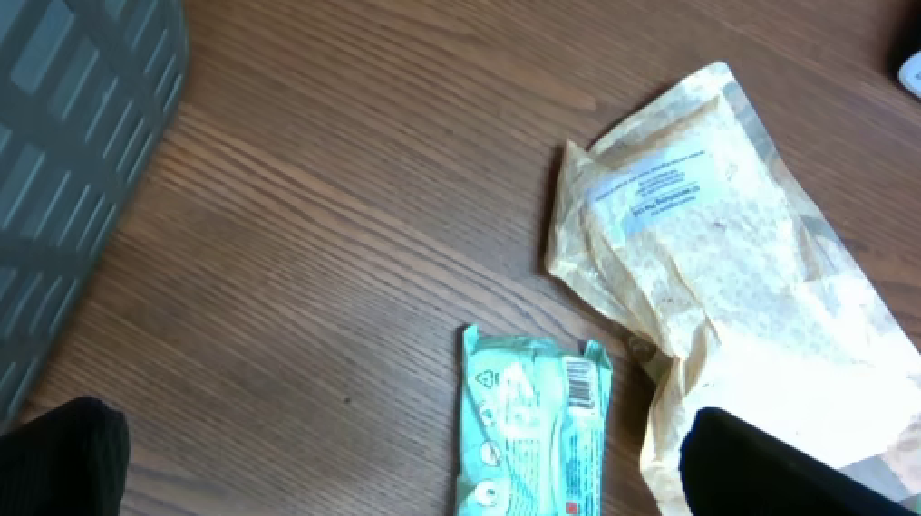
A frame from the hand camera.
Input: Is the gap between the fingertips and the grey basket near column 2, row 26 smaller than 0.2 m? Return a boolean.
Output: true
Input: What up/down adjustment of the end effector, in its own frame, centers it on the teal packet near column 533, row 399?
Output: down by 0.134 m
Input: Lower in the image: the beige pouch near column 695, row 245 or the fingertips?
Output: the fingertips
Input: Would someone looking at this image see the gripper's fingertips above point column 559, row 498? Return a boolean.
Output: true
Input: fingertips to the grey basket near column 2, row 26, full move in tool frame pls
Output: left by 0.094 m / up by 0.054 m / forward by 0.076 m
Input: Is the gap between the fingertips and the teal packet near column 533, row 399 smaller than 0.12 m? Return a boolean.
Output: false
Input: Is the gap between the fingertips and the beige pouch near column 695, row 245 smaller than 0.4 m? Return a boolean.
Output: true
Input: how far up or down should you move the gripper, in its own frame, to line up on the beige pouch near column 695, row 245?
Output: down by 0.064 m
